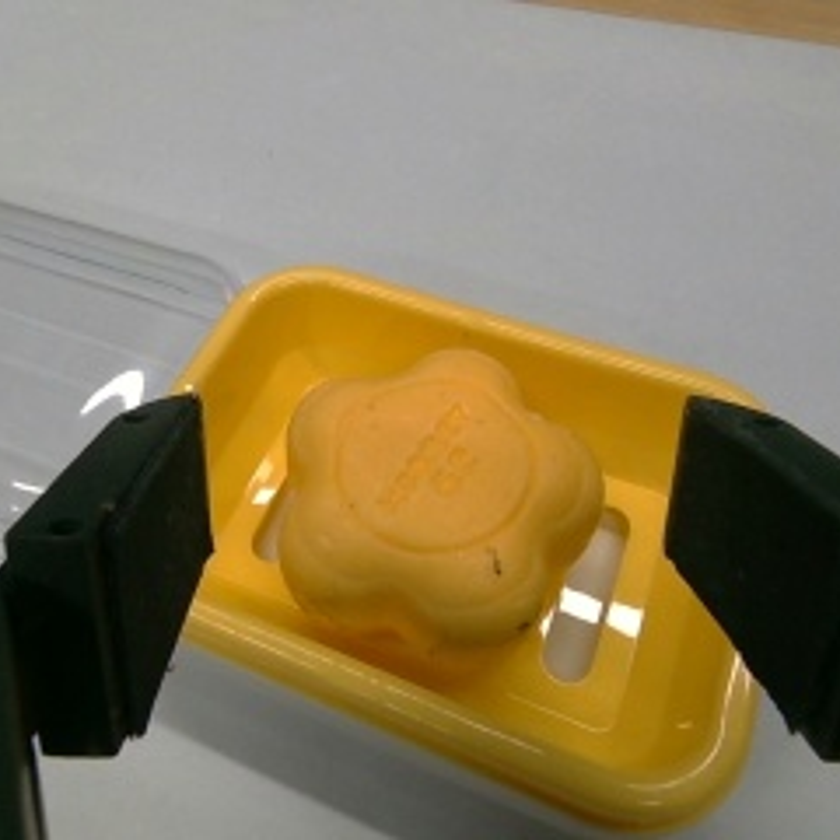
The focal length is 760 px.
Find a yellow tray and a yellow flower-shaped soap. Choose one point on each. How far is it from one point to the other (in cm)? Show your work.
Yellow tray: pixel (607, 729), depth ≈ 15.4 cm
Yellow flower-shaped soap: pixel (442, 484), depth ≈ 14.2 cm
Offset across the image ≈ 6.2 cm
Depth offset = 15.4 − 14.2 = 1.2 cm
Distance = √(offset across the image² + depth offset²) = √(6.2² + 1.2²) = 6.3 cm
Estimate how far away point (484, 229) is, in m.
0.243
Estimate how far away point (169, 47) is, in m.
0.310
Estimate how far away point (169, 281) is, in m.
0.238
